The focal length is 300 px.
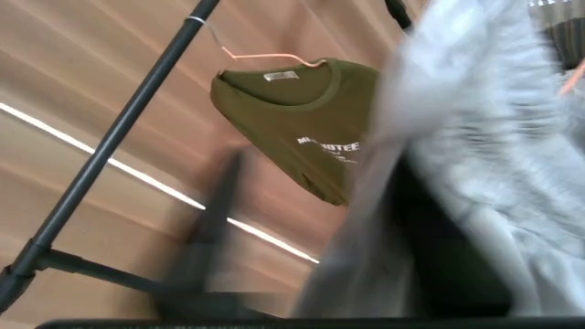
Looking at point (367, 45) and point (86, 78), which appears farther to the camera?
point (367, 45)

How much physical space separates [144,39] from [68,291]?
0.538 meters

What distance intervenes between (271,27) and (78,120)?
46.1 cm

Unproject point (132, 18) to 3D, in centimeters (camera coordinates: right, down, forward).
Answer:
(-30.2, -27.6, 55.7)

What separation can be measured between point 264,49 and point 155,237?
0.509 m

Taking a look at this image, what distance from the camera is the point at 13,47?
477 mm

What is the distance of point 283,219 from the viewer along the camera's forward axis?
84.6 cm

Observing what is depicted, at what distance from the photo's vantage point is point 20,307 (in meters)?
0.570

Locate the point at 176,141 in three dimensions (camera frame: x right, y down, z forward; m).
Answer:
(-0.249, -0.049, 0.645)

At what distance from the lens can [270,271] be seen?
0.874 metres

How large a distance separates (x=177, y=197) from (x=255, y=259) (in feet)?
0.953

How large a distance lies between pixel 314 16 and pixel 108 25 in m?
0.478

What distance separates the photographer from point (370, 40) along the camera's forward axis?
89.5 centimetres

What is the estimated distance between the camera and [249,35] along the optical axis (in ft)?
2.251

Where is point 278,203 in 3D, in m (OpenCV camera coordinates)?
(-0.035, 0.110, 0.829)

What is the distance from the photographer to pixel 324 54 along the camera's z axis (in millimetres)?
811

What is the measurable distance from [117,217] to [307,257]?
1.836ft

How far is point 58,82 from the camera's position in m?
0.519

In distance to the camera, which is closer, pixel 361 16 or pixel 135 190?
pixel 135 190

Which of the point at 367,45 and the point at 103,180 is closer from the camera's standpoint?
the point at 103,180

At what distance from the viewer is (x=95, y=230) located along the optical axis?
0.606 m
